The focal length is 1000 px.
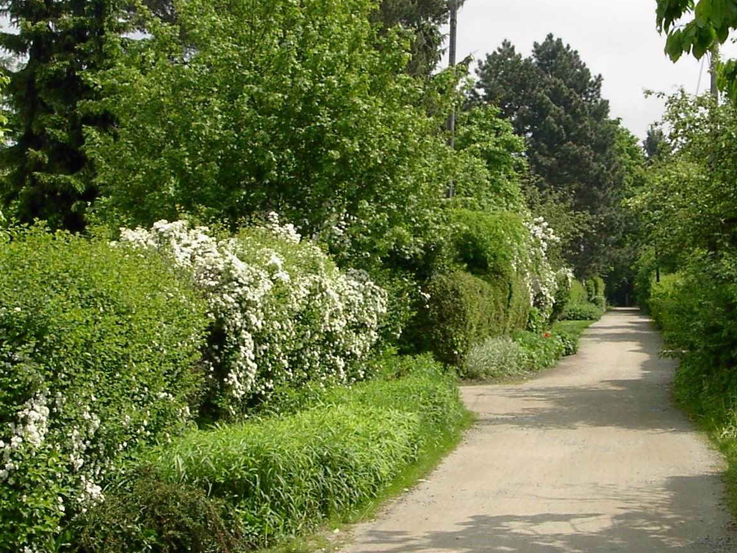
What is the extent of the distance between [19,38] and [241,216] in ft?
44.3

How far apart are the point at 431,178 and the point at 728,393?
20.5 ft

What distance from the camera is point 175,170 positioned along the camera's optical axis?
1617 centimetres

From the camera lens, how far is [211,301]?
10555 millimetres

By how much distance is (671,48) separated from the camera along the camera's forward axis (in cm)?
605

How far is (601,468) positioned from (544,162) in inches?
2287

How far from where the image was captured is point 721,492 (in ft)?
33.3

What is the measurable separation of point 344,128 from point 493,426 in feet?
17.5

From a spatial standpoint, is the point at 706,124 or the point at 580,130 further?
the point at 580,130

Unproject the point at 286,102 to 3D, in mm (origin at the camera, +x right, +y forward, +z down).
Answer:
(-1338, 16322, -2824)

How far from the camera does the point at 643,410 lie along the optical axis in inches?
662

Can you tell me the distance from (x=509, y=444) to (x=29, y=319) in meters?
7.80

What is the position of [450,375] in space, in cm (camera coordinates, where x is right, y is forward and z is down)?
(143, 1752, 172)

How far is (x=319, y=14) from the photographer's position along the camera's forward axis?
1857cm

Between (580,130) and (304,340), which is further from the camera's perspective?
(580,130)

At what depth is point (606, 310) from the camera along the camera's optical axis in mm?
66966

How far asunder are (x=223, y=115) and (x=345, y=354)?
4442mm

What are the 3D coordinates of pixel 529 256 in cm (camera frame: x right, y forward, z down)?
(458, 2853, -58)

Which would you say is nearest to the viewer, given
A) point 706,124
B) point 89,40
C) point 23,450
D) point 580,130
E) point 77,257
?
point 23,450

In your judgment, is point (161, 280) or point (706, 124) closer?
point (161, 280)

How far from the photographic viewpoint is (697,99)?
710 inches

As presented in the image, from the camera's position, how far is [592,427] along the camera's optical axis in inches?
588

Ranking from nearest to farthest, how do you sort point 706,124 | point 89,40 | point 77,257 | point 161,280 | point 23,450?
1. point 23,450
2. point 77,257
3. point 161,280
4. point 706,124
5. point 89,40
